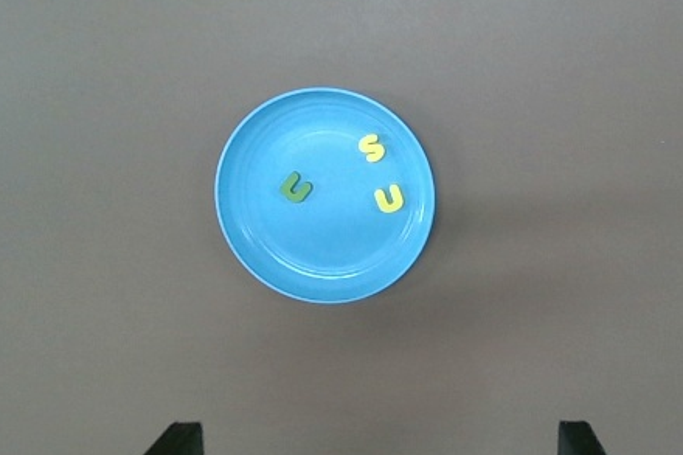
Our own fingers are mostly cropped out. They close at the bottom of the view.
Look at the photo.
[INFO] pre-approach fingertip alignment for the blue plate at pixel x=317, y=222 (inches): left: 3 and up: 0
[INFO] the blue plate at pixel x=317, y=222 camera range (inches): 22
